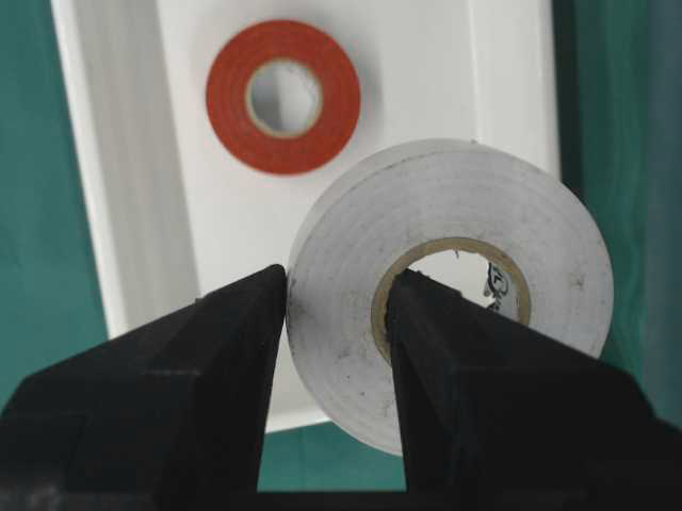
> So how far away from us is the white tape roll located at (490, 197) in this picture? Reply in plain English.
The white tape roll located at (490, 197) sits 138 millimetres from the camera.
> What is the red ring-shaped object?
A roll of tape
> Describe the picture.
A dark gripper holds a white roll of tape above a white tray with a red roll of tape in it, on a green surface.
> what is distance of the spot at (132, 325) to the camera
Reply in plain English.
The range from the camera to the spot at (132, 325) is 314 millimetres.
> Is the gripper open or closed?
The gripper is partly closed, gripping the side of a roll.
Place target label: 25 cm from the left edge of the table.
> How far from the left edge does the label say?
The label says 25 cm.
